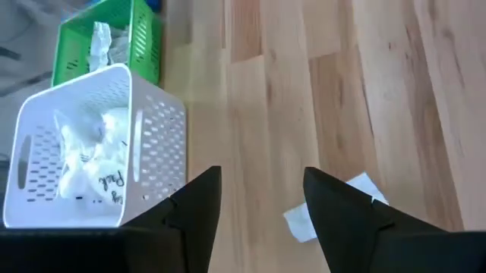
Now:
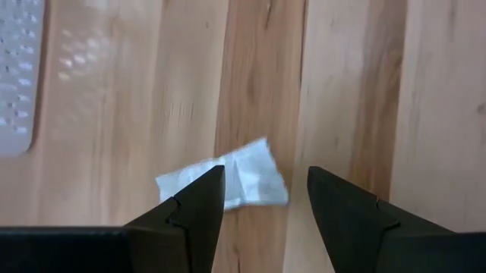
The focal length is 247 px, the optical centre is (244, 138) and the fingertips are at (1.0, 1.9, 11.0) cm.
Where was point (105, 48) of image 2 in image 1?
[231, 135]
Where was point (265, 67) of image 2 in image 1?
[346, 130]
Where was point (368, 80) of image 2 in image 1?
[418, 125]
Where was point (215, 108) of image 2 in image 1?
[317, 161]
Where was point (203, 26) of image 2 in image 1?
[299, 110]
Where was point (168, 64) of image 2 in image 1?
[278, 137]
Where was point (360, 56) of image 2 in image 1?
[409, 112]
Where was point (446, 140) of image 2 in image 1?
out of view
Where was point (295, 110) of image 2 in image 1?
[374, 153]
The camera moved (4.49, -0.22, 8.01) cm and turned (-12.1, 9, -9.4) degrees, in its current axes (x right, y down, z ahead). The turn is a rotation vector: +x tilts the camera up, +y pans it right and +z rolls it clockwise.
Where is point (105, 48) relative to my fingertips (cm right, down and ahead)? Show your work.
Match in image 1: (231, 135)
Lens distortion: small
Corrected for the turn = (231, 135) rotated by (12.1, -9, 9.4) degrees = (196, 76)
Shift in x = 196 − 105 = 91 px
Pixels from centre = 196 − 244 = -48 px
Depth = (focal length × move right − pixels from centre × move ahead) ÷ shift = (247 × 4.49 − (-48) × 8.01) ÷ 91 = (1109.03 − (-384.48)) ÷ 91 = 1493.51 ÷ 91 = 16.4 cm
Right of the camera = (x − centre x) × depth ÷ focal length = (105 − 244) × 16.4 ÷ 247 = -9.2 cm
Down from the camera = (y − centre y) × depth ÷ focal length = (48 − 138) × 16.4 ÷ 247 = -6.0 cm
From the fingertips = (right, down, depth) − fingertips = (-9.2, -6.0, 16.4) − (1.0, 1.9, 11.0) = (-10.2, -7.9, 5.4) cm
Is that point where the fingertips would close? no
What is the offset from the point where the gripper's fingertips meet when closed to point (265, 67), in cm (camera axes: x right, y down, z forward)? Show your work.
Match in image 1: (346, 130)
Lens distortion: small
Corrected for the turn = (346, 130) rotated by (12.1, -9, 9.4) degrees = (309, 92)
Shift in x = 309 − 265 = 44 px
Pixels from centre = 309 − 244 = 65 px
Depth = (focal length × move right − pixels from centre × move ahead) ÷ shift = (247 × 4.49 − 65 × 8.01) ÷ 44 = (1109.03 − 520.65) ÷ 44 = 588.38 ÷ 44 = 13.4 cm
Right of the camera = (x − centre x) × depth ÷ focal length = (265 − 244) × 13.4 ÷ 247 = 1.1 cm
Down from the camera = (y − centre y) × depth ÷ focal length = (67 − 138) × 13.4 ÷ 247 = -3.9 cm
From the fingertips = (right, down, depth) − fingertips = (1.1, -3.9, 13.4) − (1.0, 1.9, 11.0) = (0.1, -5.8, 2.4) cm
Is that point where the fingertips would close? no
